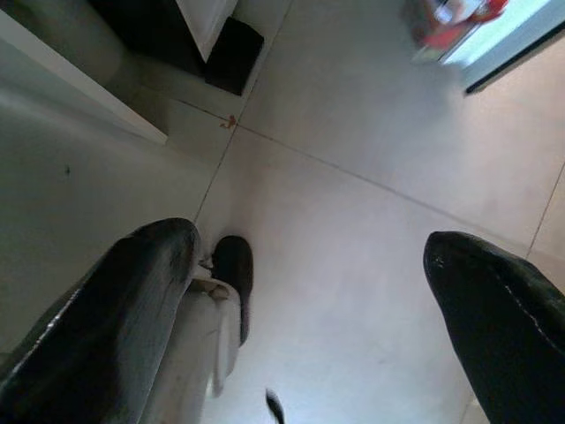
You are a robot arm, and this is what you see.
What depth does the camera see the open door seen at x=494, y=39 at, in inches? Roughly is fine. It's roughly 23 in from the lens.
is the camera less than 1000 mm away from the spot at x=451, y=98 Yes.
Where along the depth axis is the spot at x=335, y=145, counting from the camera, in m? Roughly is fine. I'd say 0.63 m.
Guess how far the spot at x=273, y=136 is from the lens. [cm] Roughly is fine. That's 64 cm.
